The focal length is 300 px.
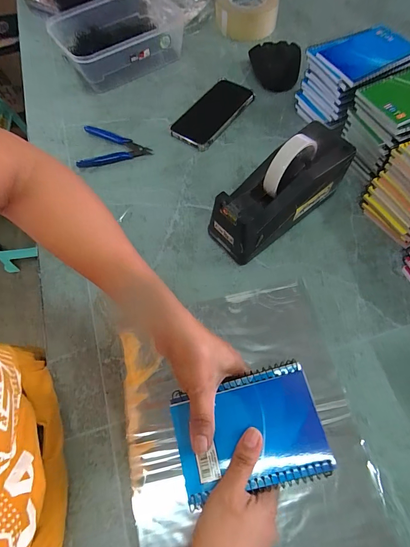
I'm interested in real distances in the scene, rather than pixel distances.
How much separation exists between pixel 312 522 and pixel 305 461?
0.110 metres

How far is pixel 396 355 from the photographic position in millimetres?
371

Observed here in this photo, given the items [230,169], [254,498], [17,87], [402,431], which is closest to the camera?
[254,498]

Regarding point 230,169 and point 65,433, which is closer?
point 65,433

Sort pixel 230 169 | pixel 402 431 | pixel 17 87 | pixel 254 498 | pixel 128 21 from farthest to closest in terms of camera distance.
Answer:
pixel 17 87
pixel 128 21
pixel 230 169
pixel 402 431
pixel 254 498

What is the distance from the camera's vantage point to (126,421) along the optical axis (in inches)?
13.83

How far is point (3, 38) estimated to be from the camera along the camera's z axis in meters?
1.354

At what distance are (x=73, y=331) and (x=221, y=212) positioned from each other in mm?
245

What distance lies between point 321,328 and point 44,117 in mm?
649

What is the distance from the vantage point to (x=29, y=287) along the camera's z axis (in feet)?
4.811

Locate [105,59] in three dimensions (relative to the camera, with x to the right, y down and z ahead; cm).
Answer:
(-18.0, -39.0, 55.4)

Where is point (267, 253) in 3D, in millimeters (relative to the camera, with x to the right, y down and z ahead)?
(91, -30, 435)

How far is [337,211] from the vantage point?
46.0 cm

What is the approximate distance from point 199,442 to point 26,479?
13.4 centimetres

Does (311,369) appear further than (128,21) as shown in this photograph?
No

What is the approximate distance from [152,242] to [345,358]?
304 millimetres

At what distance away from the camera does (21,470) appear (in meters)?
0.233

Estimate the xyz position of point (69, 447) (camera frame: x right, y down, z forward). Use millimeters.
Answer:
(-150, 192, 339)

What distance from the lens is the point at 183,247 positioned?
44.7 cm

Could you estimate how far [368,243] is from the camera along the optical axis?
43.5 cm

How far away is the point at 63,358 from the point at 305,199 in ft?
1.219

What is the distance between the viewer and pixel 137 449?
1.128 ft
